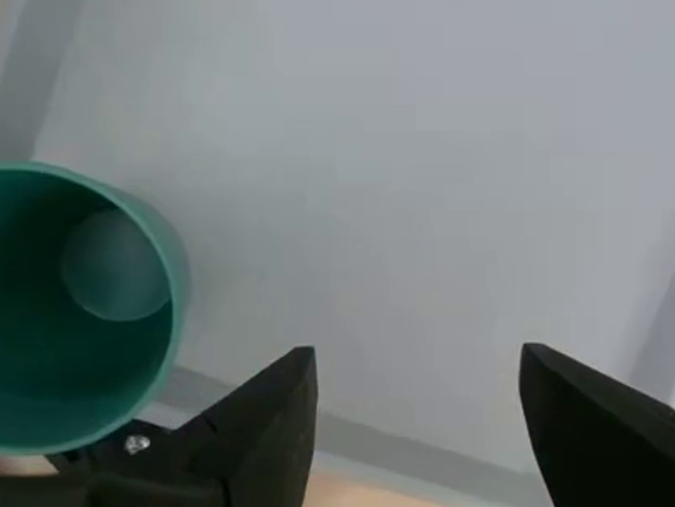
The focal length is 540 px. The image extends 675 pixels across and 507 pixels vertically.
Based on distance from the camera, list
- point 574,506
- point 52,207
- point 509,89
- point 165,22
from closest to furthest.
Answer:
point 574,506 < point 52,207 < point 165,22 < point 509,89

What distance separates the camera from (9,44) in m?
0.211

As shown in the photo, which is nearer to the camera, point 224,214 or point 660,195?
point 224,214

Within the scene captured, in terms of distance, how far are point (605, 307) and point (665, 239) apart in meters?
0.050

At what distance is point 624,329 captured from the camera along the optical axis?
0.931 ft

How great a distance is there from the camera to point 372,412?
270 millimetres

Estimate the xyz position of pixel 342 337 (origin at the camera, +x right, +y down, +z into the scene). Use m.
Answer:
(0.003, 0.041, 0.264)

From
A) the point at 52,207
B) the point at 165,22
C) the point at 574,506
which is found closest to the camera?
the point at 574,506

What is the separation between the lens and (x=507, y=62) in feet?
0.861

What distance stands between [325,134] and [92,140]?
101 millimetres

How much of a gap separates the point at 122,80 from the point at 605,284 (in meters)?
0.256

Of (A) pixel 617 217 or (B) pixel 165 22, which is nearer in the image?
(B) pixel 165 22

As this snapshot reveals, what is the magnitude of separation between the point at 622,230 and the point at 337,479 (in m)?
0.198

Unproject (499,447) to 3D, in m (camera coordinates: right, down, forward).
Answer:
(0.087, 0.104, 0.281)

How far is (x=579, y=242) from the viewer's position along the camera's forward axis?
27.6 cm

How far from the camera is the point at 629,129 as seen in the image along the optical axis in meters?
0.274

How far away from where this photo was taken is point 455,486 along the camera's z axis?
0.265m

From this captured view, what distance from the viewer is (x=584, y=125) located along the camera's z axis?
271 mm

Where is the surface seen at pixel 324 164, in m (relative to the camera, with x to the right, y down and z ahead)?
(-0.006, -0.041, 0.255)

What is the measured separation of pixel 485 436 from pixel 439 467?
0.031 m

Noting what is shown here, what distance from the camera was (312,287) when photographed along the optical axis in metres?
0.259

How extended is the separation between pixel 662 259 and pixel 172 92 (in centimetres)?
26.2

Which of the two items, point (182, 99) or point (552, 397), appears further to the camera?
point (182, 99)
